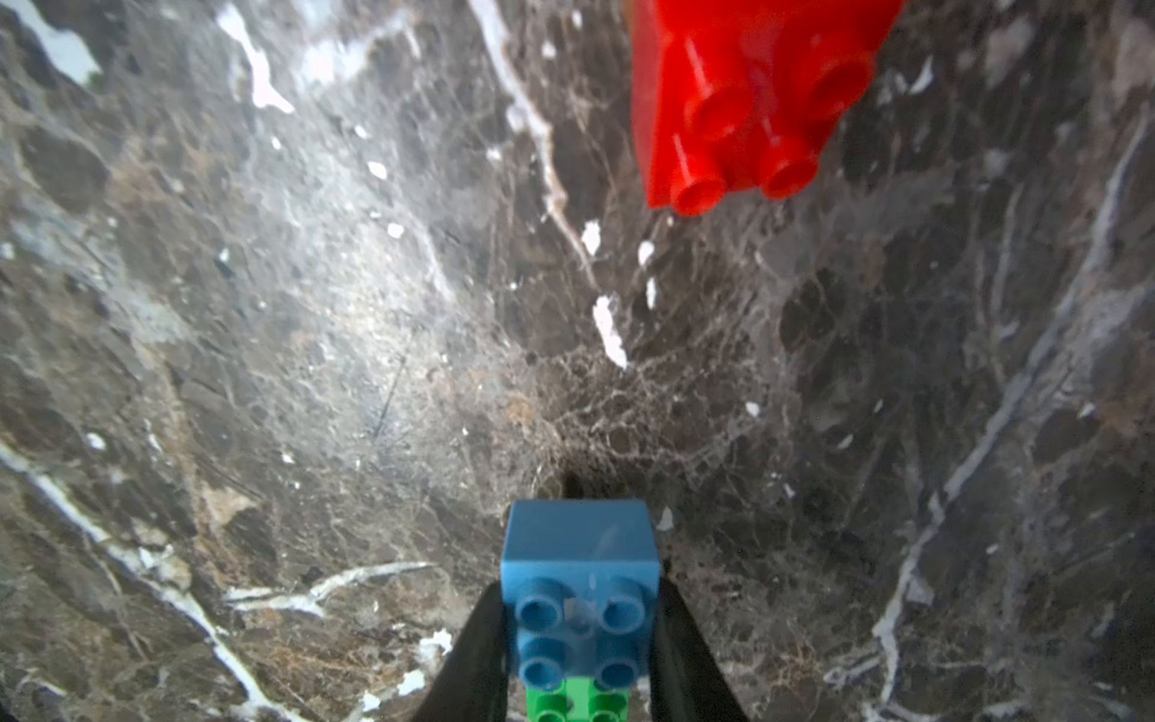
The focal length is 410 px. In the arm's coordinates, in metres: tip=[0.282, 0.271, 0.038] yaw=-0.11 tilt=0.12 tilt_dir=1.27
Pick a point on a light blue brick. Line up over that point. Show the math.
Light blue brick: pixel (582, 562)
Where the gripper would land: (574, 602)
Error right in the image ~ 0.002 m
Error up in the image ~ 0.019 m
Image right, in the arm's axes = (cos(yaw), sin(yaw)) = (cos(-0.11), sin(-0.11)) = (0.994, -0.110)
Image up, in the arm's axes = (-sin(yaw), cos(yaw)) = (0.110, 0.994)
Move = error right * image right + error up * image up = 0.002 * (0.994, -0.110) + 0.019 * (0.110, 0.994) = (0.004, 0.019) m
Goal = tip + move = (0.282, 0.271) + (0.004, 0.019) = (0.286, 0.290) m
Distance to move = sqrt(0.004**2 + 0.019**2) = 0.019 m
Lined up to begin with (within 0.02 m)? 0.019 < 0.02, so yes
